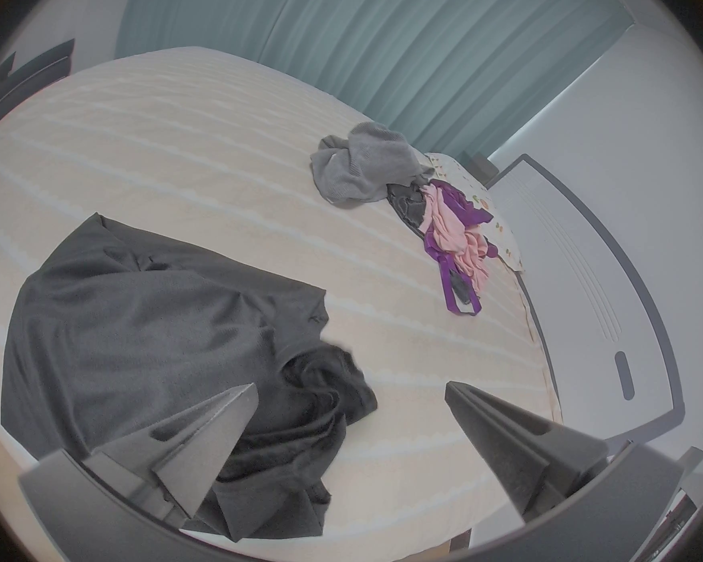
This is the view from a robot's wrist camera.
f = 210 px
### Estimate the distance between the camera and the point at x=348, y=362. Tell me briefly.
19.0 centimetres, roughly.

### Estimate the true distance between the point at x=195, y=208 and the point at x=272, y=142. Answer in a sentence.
The distance is about 23.1 centimetres.

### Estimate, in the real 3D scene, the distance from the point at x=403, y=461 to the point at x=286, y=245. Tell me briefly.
Best guess: 27.5 centimetres.

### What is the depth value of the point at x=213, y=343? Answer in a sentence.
I'd say 13.8 centimetres.

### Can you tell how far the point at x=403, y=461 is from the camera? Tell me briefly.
Roughly 17.1 centimetres.

